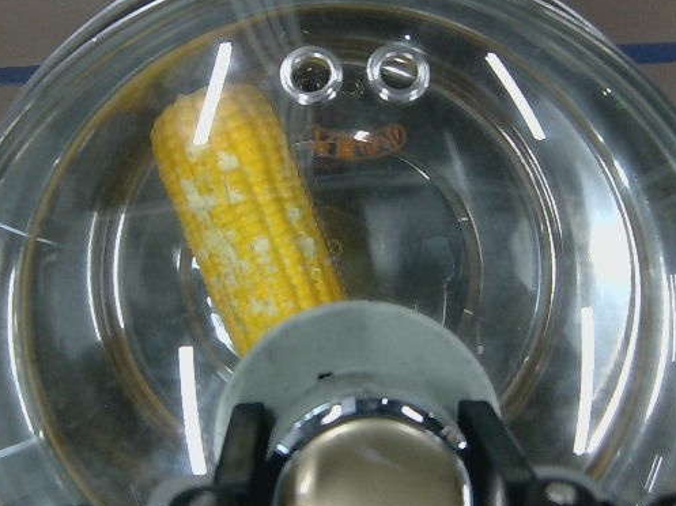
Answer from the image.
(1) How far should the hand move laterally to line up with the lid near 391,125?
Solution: I'd say 19 mm right.
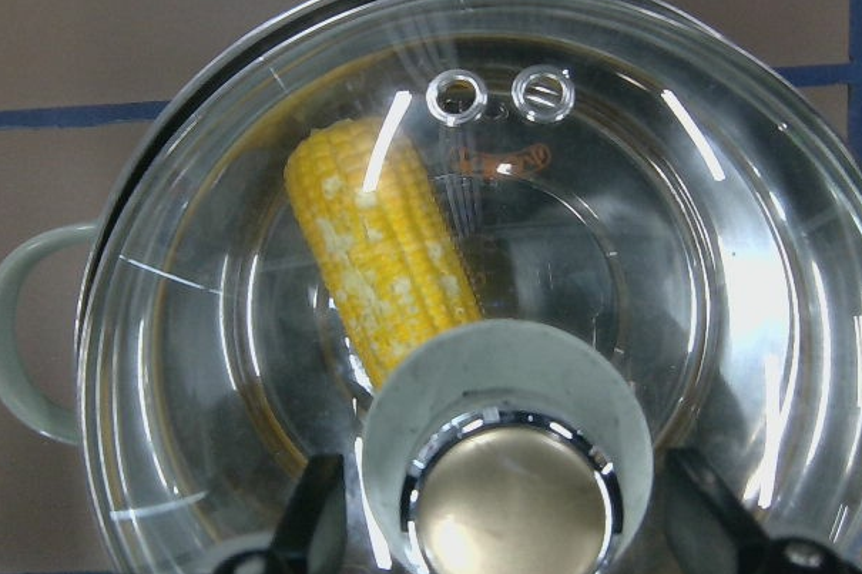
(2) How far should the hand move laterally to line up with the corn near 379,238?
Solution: I'd say 37 mm left.
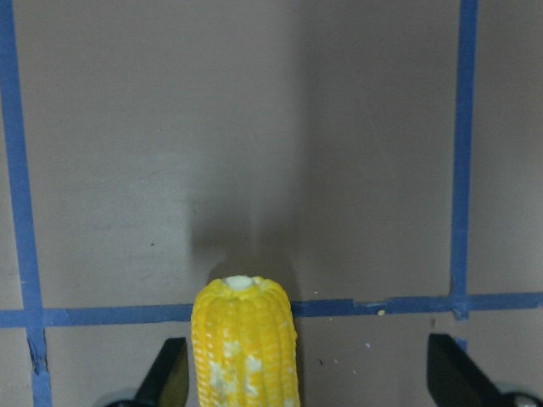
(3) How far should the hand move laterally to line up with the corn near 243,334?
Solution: I'd say 26 mm left.
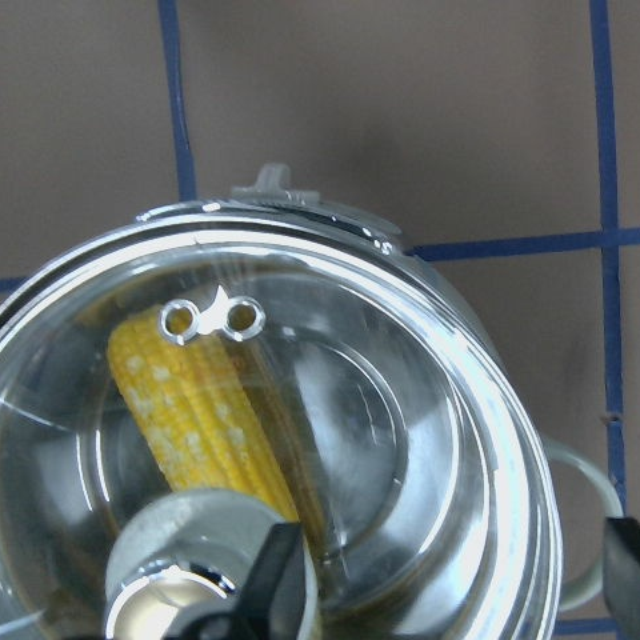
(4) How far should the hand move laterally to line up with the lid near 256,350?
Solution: I'd say 87 mm left.
